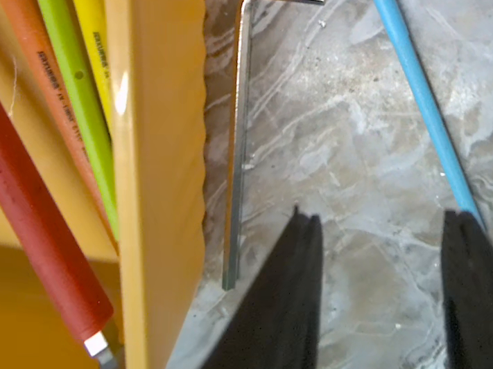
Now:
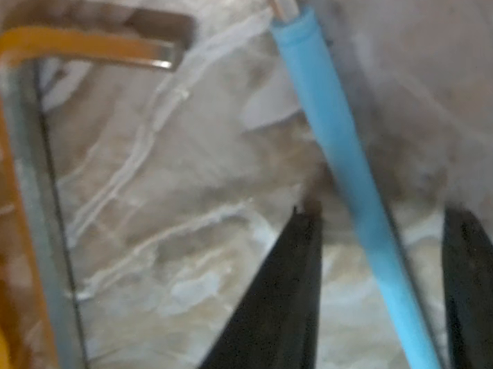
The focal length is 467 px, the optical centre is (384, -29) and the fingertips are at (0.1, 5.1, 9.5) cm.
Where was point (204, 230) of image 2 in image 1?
[324, 113]
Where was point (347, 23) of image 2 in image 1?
out of view
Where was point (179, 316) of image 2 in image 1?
[301, 182]
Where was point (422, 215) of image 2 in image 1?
[446, 98]
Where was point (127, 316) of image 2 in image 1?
[271, 183]
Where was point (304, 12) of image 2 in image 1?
out of view
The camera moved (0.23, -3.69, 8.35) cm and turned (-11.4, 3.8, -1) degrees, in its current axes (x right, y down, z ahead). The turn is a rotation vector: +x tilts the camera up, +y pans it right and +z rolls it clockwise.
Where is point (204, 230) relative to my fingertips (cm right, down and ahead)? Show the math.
In image 1: (324, 113)
Lens distortion: small
Without the rotation = (324, 113) rotated by (11.4, -3.8, 1) degrees = (293, 16)
Parallax in y = 16 - 230 = -214 px
Pixels from centre = 16 - (-29) = 45 px
Depth = (focal length * move down - pixels from centre * move ahead) / parallax = (467 * (-3.69) - 45 * 8.35) / (-214) = (-1723.23 - 375.75) / (-214) = -2098.98 / (-214) = 9.8 cm
Right of the camera ~ -3.8 cm
Down from the camera ~ 5.1 cm
From the fingertips = (right, down, depth) - fingertips = (-3.8, 5.1, 9.8) - (0.1, 5.1, 9.5) = (-3.9, 0.0, 0.3) cm
Is that point where the fingertips would close? maybe
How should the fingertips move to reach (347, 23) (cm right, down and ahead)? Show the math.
In image 1: out of view, so can't triangulate
Depth ~ 7.7 cm
Right of the camera = (x - centre x) * depth / focal length = (347 - 384) * 7.7 / 467 = -0.6 cm
Down from the camera = (y - centre y) * depth / focal length = (23 - (-29)) * 7.7 / 467 = 0.9 cm
From the fingertips = (right, down, depth) - fingertips = (-0.6, 0.9, 7.7) - (0.1, 5.1, 9.5) = (-0.7, -4.2, -1.8) cm
Is that point where the fingertips would close? no
